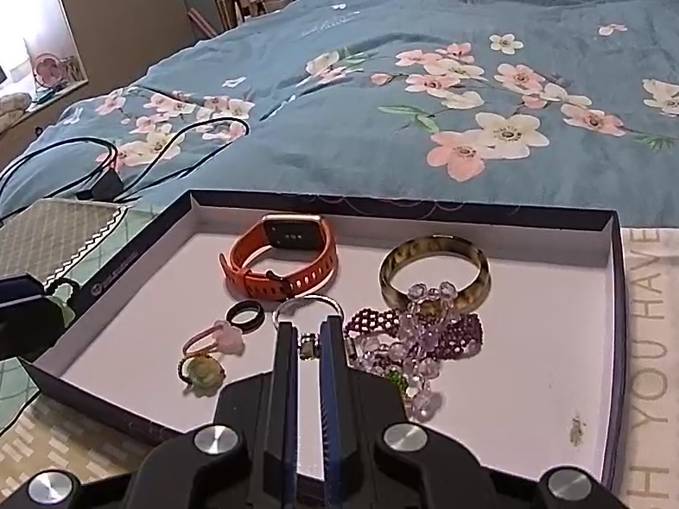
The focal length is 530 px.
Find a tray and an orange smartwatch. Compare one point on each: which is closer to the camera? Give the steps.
Tray: at (538, 402), depth: about 20.8 cm
Orange smartwatch: at (279, 230), depth: about 34.5 cm
Compare the depths: 20.8 < 34.5
Answer: tray
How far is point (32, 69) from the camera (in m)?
2.427
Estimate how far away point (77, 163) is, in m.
0.867
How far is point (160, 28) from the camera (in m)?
2.784
